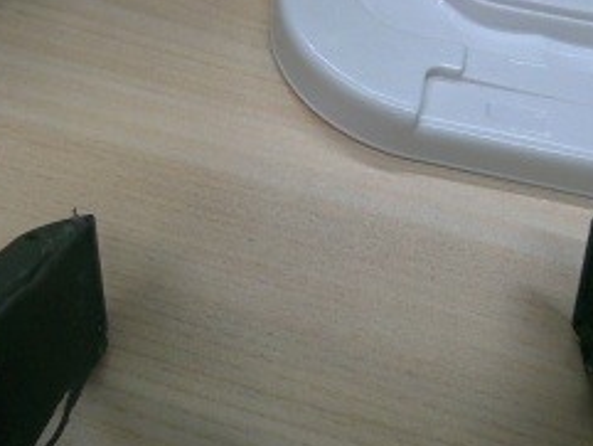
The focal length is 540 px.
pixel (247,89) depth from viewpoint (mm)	124
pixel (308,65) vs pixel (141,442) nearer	pixel (141,442)
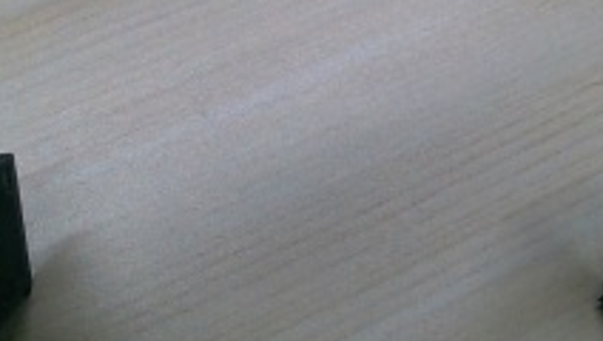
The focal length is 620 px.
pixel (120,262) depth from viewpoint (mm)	99
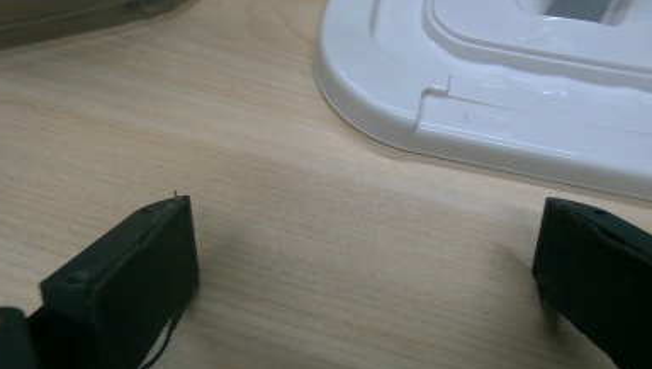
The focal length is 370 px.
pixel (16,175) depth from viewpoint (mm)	113
